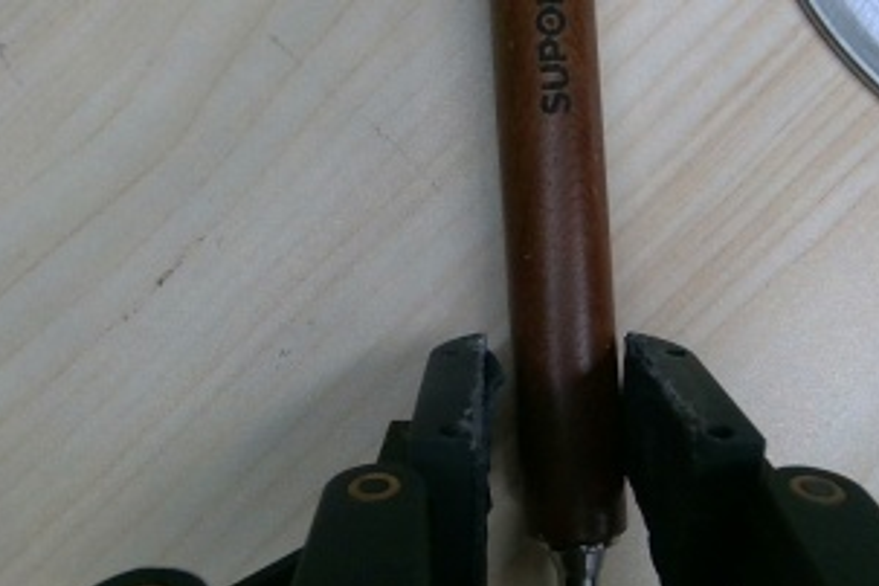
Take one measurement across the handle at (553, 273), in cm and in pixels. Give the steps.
Actual span ≈ 1.5 cm
Opposite edges: (510, 276), (611, 270)
Span in pixels = √((611 - 510)² + (276 - 270)²) = 101 px
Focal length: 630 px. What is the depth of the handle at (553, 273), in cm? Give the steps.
Depth = focal length × actual span / span in pixels = 630 × 1.5 / 101 = 9.4 cm
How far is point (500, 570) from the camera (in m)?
0.116
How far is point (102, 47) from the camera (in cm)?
11.7
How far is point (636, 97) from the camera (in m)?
0.118
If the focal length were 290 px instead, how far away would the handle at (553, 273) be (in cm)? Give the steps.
Depth = focal length × actual span / span in pixels = 290 × 1.5 / 101 = 4.3 cm
